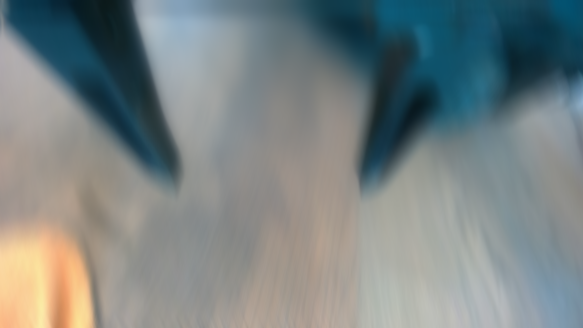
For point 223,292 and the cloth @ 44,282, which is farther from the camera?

It's point 223,292.

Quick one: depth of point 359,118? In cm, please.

I'd estimate 38.5 cm.

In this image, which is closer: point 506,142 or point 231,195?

Point 231,195, I think.

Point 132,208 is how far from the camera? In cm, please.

Around 19.6 cm.

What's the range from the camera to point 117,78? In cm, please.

That's 7.5 cm.

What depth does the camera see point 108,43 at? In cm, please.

It's 7.1 cm away.

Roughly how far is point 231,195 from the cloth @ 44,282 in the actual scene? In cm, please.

About 12.2 cm, straight-line.

